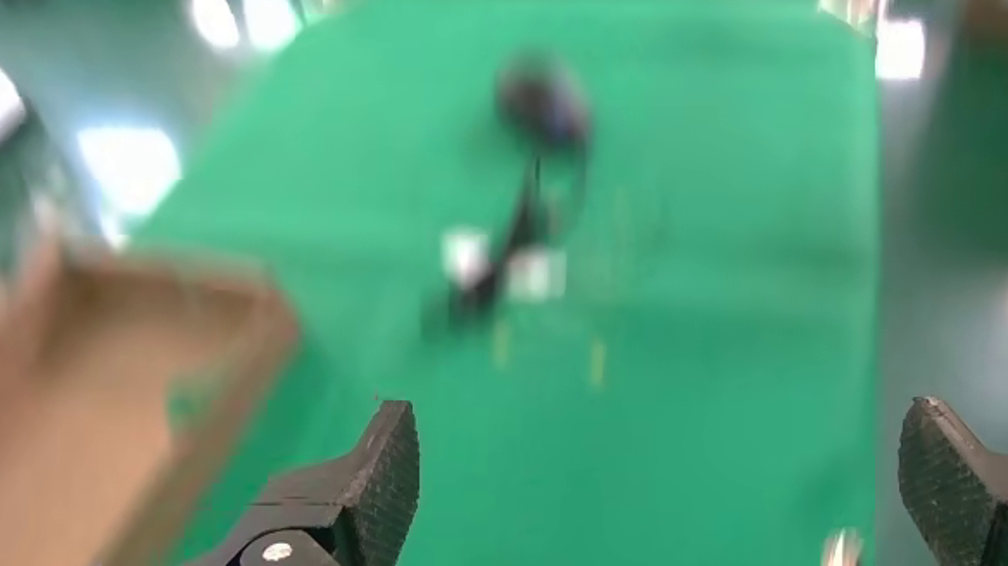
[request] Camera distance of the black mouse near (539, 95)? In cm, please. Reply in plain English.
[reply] 62.0 centimeters, roughly.
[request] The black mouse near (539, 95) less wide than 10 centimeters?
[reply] yes
